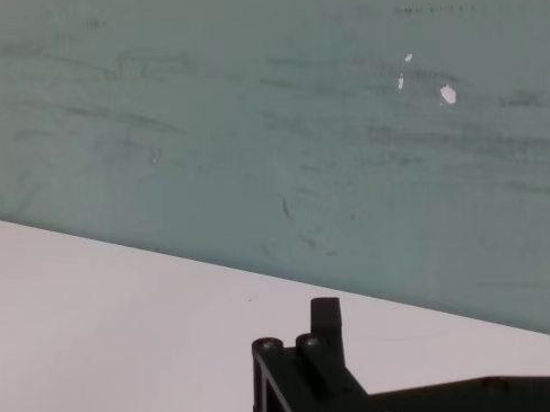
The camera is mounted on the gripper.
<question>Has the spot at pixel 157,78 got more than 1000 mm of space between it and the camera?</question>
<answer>no</answer>
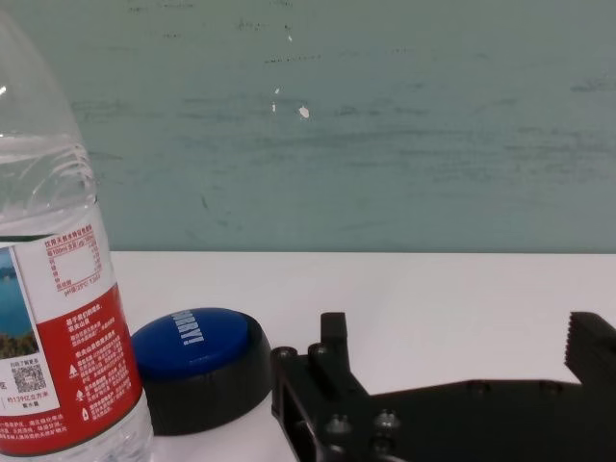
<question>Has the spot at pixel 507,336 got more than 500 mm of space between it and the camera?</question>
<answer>no</answer>
